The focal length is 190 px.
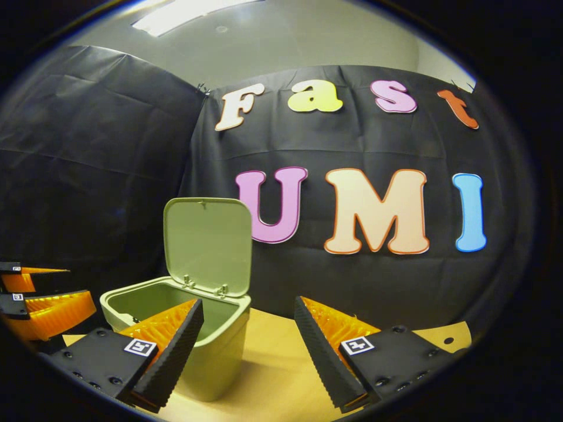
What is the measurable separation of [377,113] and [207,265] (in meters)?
0.833

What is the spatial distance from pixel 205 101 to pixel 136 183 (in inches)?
28.96

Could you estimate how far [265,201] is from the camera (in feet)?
2.224

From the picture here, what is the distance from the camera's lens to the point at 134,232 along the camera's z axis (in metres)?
0.623

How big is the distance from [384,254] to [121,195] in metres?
1.020

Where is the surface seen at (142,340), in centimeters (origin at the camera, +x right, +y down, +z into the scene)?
(-7.6, 8.7, 5.9)

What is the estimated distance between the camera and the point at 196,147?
868 millimetres

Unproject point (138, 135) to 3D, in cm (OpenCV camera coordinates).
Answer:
(-62.0, -40.3, 58.7)

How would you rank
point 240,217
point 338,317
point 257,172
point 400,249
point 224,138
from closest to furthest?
1. point 338,317
2. point 240,217
3. point 400,249
4. point 257,172
5. point 224,138

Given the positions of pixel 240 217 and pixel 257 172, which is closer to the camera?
pixel 240 217

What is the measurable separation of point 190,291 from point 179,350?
0.877 feet

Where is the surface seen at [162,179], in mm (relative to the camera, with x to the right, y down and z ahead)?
(-558, -177, 744)

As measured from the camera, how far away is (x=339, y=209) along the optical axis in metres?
0.594

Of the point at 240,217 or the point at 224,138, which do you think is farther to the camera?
the point at 224,138

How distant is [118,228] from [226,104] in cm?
91.4

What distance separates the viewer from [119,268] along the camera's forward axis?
555mm

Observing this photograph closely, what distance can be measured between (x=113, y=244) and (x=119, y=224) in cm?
10.8

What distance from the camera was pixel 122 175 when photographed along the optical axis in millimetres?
563

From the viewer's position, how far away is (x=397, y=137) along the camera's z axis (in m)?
0.550

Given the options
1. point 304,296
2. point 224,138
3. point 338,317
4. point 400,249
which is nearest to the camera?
point 338,317

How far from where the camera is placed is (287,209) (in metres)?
0.637

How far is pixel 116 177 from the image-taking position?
53.6cm

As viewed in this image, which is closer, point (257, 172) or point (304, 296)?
point (304, 296)
